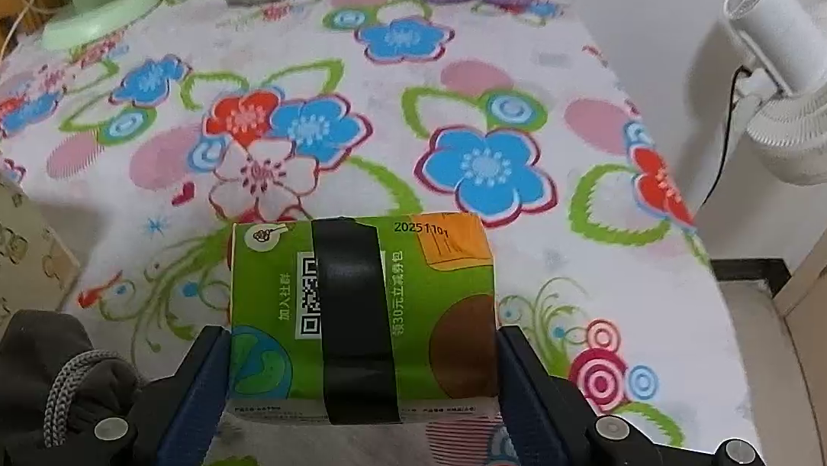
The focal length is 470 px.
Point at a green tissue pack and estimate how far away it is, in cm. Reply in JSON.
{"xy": [365, 318], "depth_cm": 11.5}
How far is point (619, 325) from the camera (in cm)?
18.6
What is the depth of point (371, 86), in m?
0.327
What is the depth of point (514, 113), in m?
0.298
